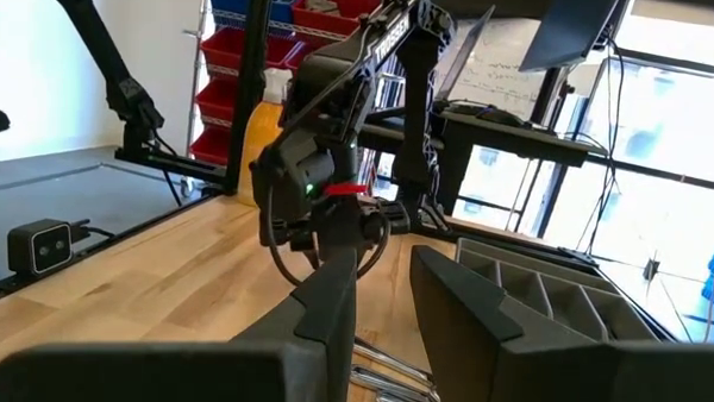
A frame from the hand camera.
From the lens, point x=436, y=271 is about 0.09 m away.
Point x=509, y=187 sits 3.46 m from the camera.
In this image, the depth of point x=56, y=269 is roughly 0.40 m.
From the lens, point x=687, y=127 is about 3.34 m away.
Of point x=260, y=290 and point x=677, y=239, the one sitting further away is point x=677, y=239.
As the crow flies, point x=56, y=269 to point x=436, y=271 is 0.46 m.
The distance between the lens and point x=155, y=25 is 2.50 m.
